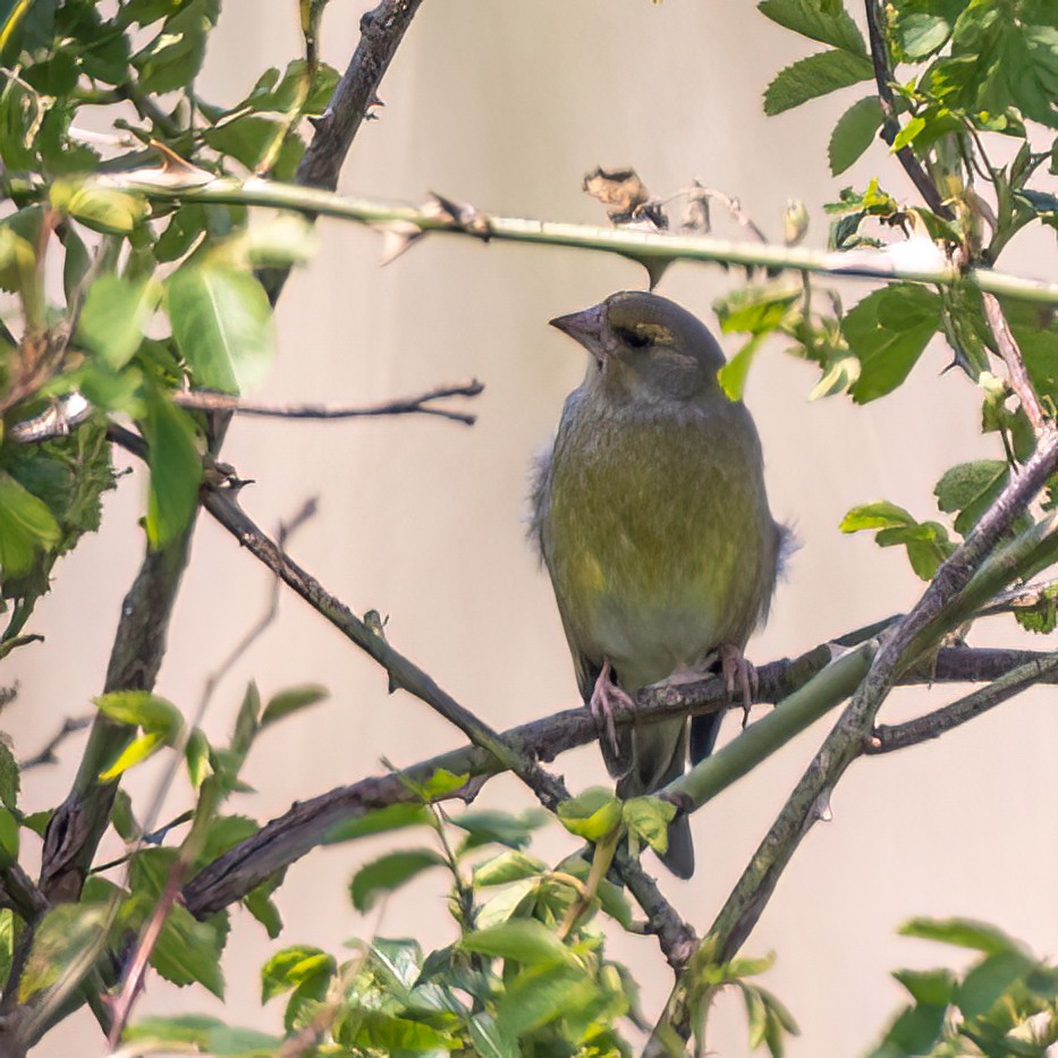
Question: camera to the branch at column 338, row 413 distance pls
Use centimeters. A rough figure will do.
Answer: Approx. 50 centimeters

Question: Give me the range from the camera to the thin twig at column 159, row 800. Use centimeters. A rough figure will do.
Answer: Approx. 51 centimeters

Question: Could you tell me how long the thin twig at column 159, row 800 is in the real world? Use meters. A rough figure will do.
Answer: Approx. 0.12 meters

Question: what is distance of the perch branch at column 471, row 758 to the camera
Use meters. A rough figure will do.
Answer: Approx. 0.60 meters

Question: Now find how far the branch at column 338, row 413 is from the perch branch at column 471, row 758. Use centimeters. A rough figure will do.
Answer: Approx. 13 centimeters

